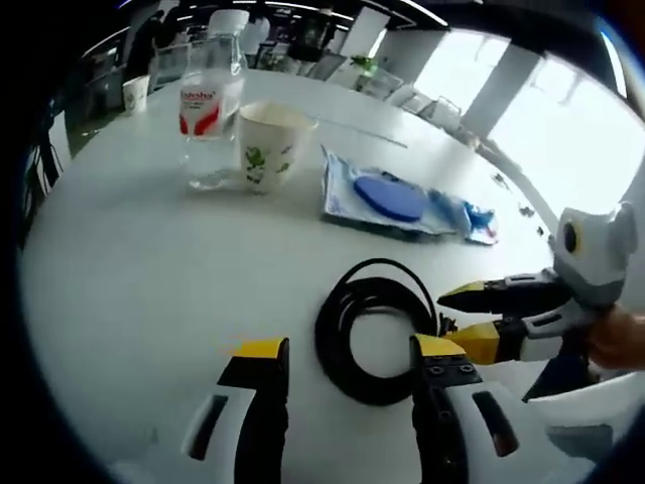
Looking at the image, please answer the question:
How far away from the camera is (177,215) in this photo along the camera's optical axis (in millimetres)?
154

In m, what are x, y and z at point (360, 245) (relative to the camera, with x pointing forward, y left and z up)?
(0.214, -0.018, 0.003)

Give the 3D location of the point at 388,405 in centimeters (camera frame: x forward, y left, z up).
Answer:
(12.7, -3.5, -11.8)

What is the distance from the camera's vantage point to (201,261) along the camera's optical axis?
14.2 cm

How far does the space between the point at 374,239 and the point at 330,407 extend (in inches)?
6.59

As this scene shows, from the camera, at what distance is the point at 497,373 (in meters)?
0.174

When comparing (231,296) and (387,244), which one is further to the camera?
(387,244)

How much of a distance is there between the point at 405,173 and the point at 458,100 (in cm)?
347.7

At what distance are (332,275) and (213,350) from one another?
0.370ft

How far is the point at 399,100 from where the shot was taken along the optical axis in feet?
4.795

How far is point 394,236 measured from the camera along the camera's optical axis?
24.3 centimetres

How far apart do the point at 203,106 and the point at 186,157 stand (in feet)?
0.411

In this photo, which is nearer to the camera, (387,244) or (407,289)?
(407,289)

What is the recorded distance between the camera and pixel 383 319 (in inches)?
6.80

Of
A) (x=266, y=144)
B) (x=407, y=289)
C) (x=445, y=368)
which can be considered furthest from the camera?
(x=407, y=289)

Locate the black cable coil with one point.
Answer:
(374, 330)

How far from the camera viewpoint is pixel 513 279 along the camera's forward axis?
155 mm

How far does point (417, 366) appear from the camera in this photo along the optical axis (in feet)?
0.281
